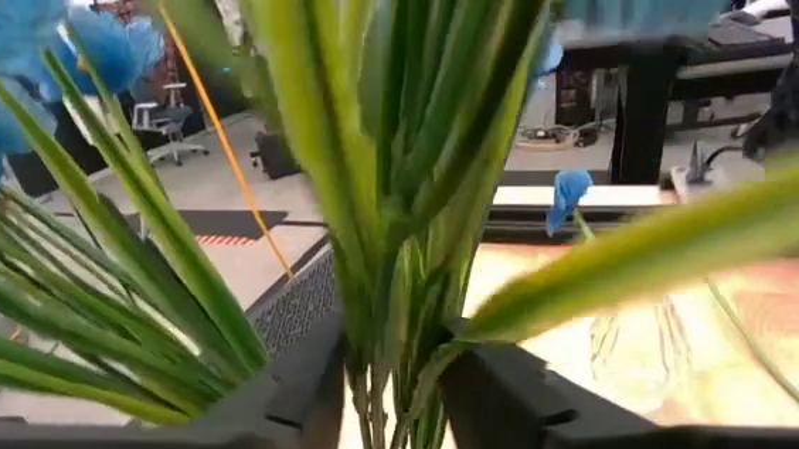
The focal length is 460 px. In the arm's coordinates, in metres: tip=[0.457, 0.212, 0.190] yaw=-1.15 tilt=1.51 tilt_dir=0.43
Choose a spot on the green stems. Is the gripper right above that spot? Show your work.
Green stems: at (391, 326)
Where the gripper would land: below the image
Offset right in the image ≈ 0.001 m
Offset up in the image ≈ -0.012 m, after correcting for the viewing angle (in raw pixels, the point is above the landing spot)
Image right, in the arm's axes = (cos(yaw), sin(yaw)) = (cos(-1.15), sin(-1.15)) = (0.408, -0.913)
Image up, in the arm's axes = (-sin(yaw), cos(yaw)) = (0.913, 0.408)
Move = offset right × image right + offset up × image up = 0.001 × (0.408, -0.913) + (-0.012) × (0.913, 0.408) = (-0.011, -0.006) m
New position = tip + move = (0.457, 0.212) + (-0.011, -0.006) = (0.446, 0.206) m
Length of the move = √((-0.011)² + (-0.006)²) = 0.013 m
Lined up (within 0.02 m)? 0.013 < 0.02, so yes
